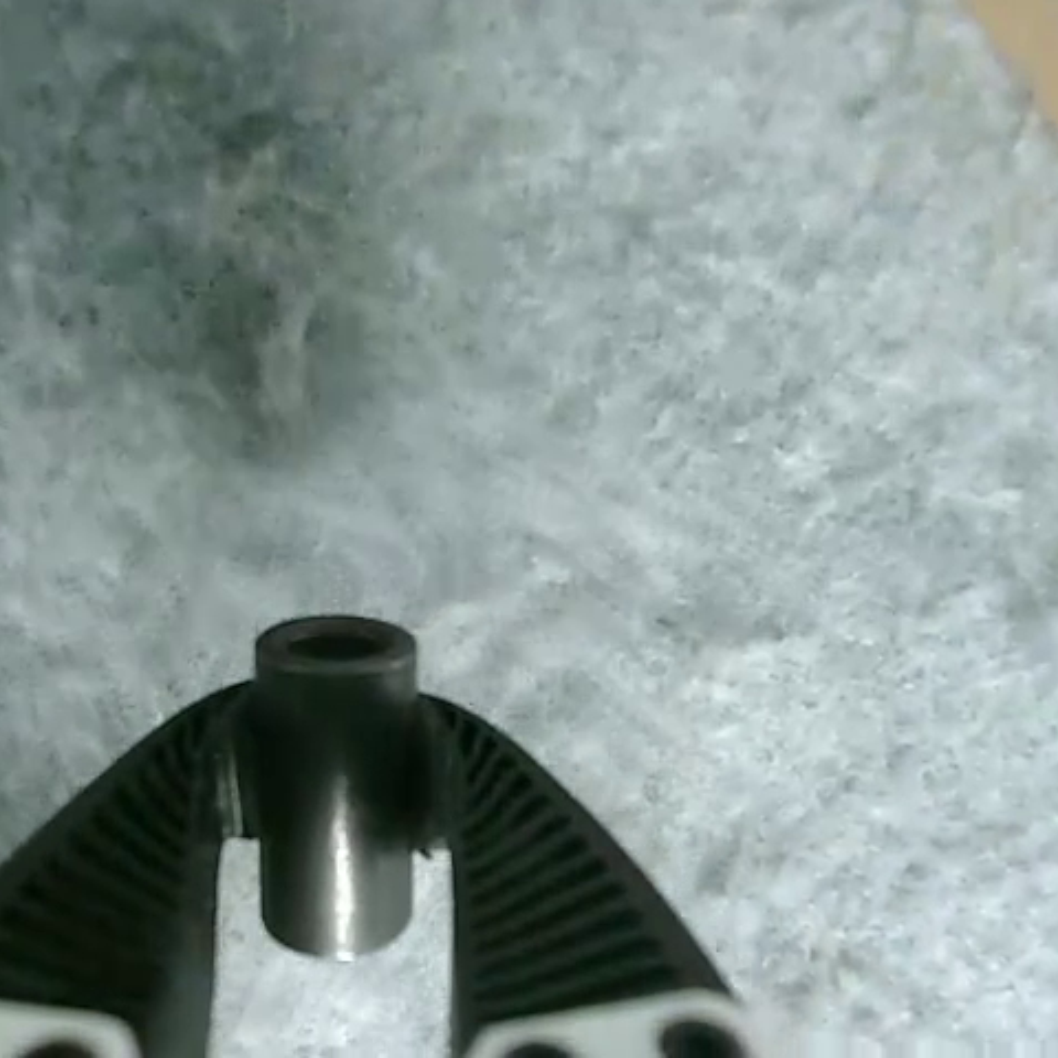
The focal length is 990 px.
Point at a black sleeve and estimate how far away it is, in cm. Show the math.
Position in the image: (336, 827)
Edges: (333, 618), (333, 957)
Size in the image = 957 - 618 = 339 px
Physical size ≈ 4.0 cm
Distance = focal length * physical size / size in the image = 990 * 4.0 / 339 = 11.7 cm
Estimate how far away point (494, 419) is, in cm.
17.8
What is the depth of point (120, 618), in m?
0.177
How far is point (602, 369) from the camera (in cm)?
17.9
